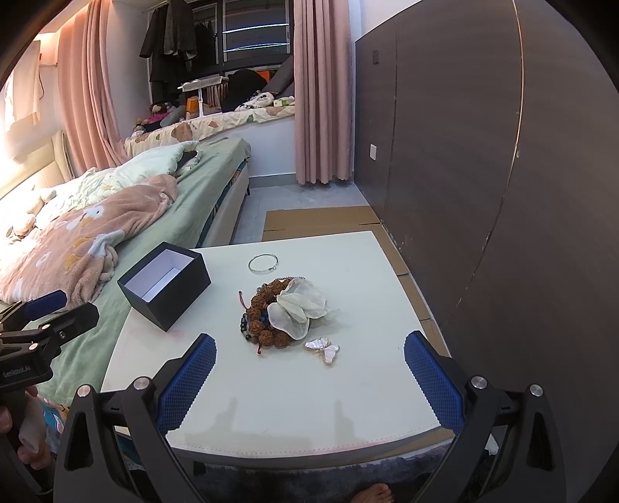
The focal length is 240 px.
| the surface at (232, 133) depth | 154.6 centimetres |
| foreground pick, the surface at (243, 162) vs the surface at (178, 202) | the surface at (178, 202) |
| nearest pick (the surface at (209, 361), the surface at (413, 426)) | the surface at (209, 361) |
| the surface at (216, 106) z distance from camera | 191.0 centimetres |
